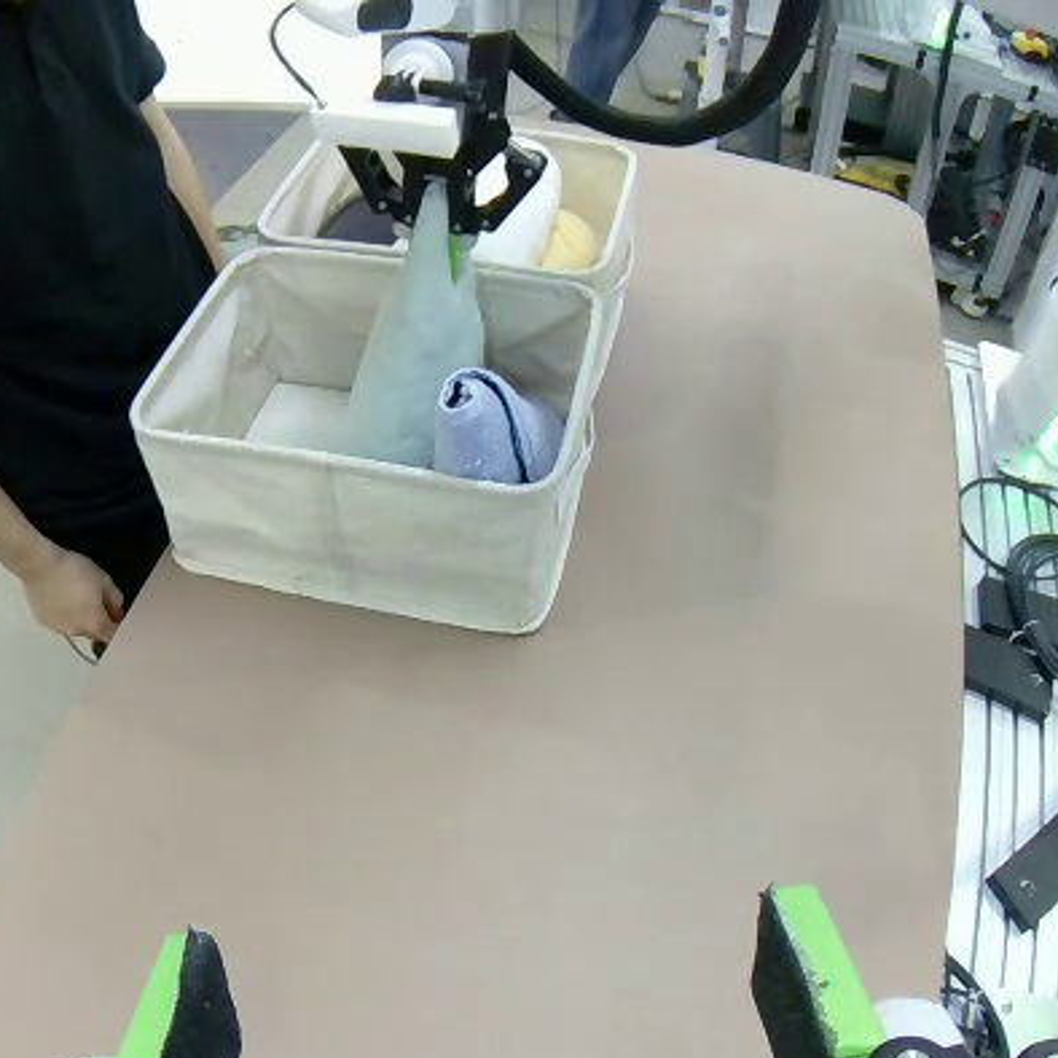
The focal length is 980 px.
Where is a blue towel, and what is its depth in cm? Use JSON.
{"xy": [495, 436], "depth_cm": 55.1}
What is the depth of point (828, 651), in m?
0.64
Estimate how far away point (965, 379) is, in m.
1.00
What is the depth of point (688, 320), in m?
0.84
